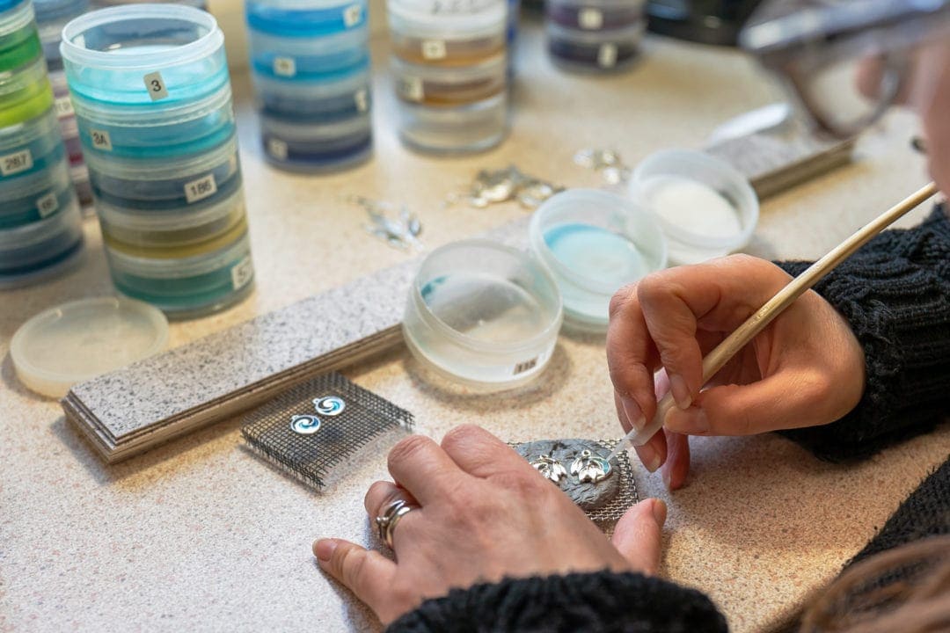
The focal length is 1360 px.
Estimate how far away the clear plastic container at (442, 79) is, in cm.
58.0
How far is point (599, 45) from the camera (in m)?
0.668
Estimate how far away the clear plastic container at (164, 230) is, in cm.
46.3
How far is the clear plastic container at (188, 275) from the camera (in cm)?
47.8
